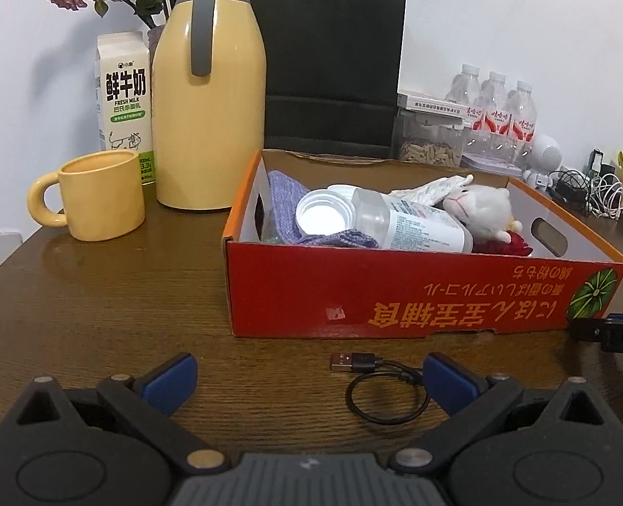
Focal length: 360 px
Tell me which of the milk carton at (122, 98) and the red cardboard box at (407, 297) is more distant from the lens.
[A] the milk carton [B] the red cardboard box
[A]
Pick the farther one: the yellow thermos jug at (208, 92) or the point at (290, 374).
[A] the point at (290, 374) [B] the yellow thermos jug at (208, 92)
[B]
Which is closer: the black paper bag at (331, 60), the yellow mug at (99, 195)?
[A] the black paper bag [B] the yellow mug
[B]
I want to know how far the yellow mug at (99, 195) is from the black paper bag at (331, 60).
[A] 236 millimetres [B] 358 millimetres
[B]
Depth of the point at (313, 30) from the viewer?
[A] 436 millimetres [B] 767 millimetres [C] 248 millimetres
[A]
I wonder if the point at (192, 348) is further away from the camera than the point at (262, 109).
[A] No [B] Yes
[A]
